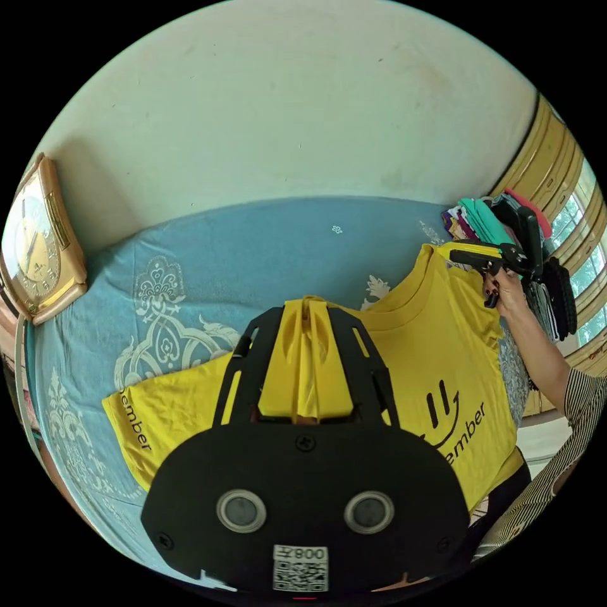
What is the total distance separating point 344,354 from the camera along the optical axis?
83mm

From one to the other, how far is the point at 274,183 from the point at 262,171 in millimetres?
46

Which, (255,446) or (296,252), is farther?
(296,252)

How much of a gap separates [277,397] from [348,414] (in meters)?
0.029

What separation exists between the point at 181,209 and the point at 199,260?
0.178 metres

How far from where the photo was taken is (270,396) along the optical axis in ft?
0.216

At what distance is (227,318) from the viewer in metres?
0.264

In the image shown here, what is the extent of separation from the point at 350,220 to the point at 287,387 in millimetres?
446

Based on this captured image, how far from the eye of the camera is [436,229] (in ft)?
1.668

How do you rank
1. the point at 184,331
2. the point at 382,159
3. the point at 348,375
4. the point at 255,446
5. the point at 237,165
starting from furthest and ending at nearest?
the point at 382,159, the point at 237,165, the point at 184,331, the point at 348,375, the point at 255,446

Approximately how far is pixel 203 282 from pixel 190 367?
0.470ft

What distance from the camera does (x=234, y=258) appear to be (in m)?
0.311

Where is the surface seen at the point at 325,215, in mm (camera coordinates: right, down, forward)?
(48, -231, 406)

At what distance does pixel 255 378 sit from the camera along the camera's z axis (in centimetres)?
7.2

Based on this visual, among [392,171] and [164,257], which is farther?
[392,171]

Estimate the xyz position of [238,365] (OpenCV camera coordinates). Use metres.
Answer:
(-0.032, 0.026, 0.077)

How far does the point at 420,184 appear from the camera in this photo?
52.3 centimetres

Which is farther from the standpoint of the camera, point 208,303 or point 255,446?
point 208,303

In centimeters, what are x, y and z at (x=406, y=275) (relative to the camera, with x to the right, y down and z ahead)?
(23.3, -7.7, 37.1)

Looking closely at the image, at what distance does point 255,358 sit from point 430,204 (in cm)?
92.6

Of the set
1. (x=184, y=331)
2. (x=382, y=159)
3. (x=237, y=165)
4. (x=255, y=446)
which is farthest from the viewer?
(x=382, y=159)

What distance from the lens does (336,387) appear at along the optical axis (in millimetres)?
69

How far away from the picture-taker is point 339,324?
4.00 inches
